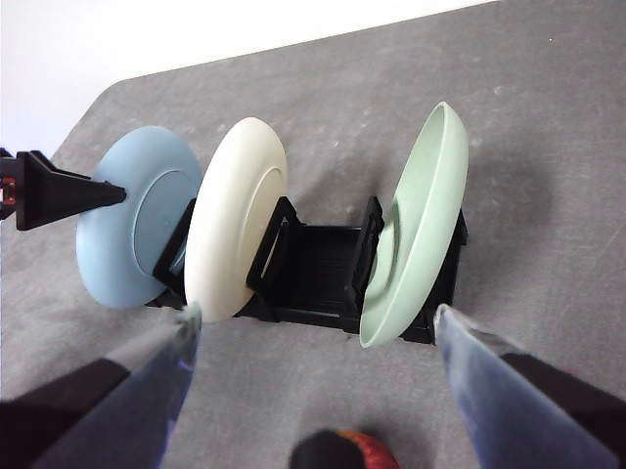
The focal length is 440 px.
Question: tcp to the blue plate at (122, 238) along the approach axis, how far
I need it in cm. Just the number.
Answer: 27.4

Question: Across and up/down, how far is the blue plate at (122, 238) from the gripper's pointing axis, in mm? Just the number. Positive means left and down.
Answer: (+187, +84)

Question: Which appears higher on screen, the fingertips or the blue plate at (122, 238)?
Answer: the blue plate at (122, 238)

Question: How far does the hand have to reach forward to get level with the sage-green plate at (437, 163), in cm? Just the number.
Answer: 14.3

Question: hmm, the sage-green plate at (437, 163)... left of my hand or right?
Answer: right

